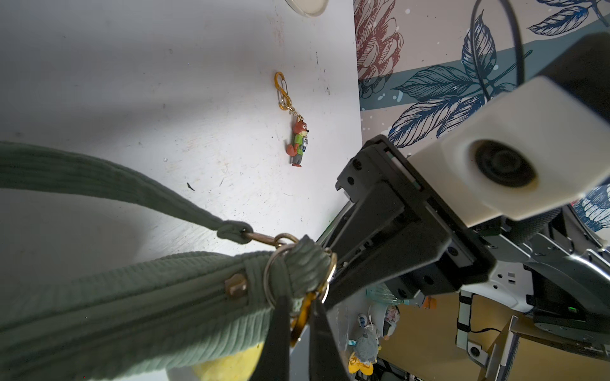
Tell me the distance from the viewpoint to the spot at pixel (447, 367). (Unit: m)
0.973m
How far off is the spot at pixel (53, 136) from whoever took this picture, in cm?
14.9cm
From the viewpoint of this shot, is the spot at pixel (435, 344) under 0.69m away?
nope
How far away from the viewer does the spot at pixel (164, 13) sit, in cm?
19.9cm
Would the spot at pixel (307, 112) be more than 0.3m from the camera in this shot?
yep
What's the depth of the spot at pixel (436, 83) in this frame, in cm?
56.7cm
